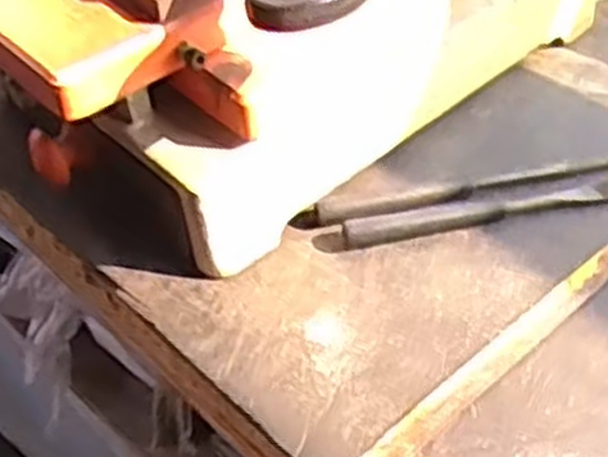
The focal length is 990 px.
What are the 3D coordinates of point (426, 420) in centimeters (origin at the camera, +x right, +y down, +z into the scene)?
(3.8, 6.0, 30.5)

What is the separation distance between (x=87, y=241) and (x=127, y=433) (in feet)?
1.477

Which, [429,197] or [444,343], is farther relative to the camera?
[429,197]

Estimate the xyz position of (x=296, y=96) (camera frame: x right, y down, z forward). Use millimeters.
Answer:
(-2, -46, 347)

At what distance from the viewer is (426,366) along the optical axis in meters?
0.318

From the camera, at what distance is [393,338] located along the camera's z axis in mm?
327

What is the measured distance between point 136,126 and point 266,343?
87 millimetres

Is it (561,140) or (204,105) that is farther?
(561,140)

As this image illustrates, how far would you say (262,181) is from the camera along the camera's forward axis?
0.348 m

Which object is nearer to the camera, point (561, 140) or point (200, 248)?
point (200, 248)

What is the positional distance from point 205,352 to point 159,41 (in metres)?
0.102

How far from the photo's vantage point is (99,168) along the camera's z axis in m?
0.364

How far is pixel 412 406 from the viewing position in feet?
1.015

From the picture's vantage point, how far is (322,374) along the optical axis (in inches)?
12.62

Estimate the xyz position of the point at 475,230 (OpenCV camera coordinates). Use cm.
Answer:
(6.2, 0.1, 35.6)

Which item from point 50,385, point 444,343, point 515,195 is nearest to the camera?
point 444,343

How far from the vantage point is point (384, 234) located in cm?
35.2

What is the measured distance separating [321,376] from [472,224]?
0.082 meters

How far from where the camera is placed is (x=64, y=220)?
14.69 inches

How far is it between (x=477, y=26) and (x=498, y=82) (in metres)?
0.037

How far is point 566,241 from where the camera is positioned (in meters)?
0.349

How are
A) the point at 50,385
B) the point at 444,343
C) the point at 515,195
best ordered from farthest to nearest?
1. the point at 50,385
2. the point at 515,195
3. the point at 444,343

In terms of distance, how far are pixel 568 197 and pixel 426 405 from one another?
10.4 centimetres
